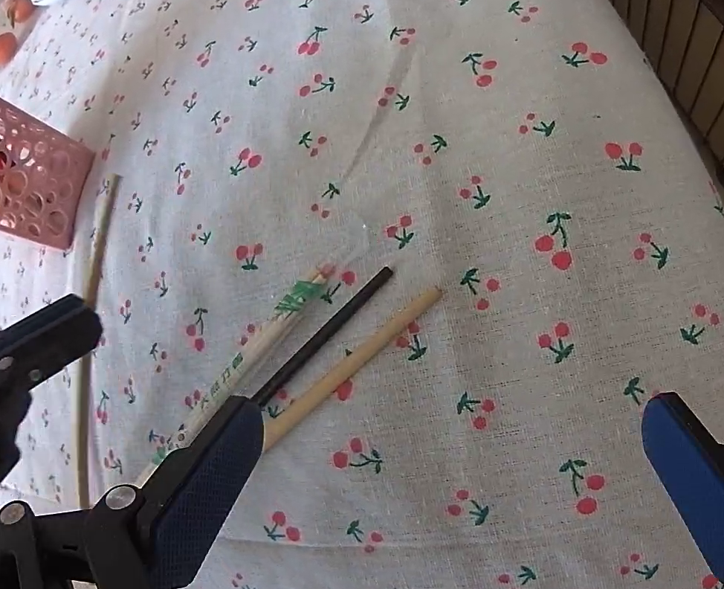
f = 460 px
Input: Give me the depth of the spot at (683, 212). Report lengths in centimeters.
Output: around 12.2 cm
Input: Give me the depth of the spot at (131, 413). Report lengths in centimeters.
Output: around 20.5 cm
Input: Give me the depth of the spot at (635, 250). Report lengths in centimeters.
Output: around 12.6 cm
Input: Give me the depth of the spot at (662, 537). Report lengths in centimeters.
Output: around 10.6 cm
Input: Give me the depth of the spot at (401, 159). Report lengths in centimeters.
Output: around 16.6 cm
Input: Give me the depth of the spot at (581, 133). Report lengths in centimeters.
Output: around 13.8 cm
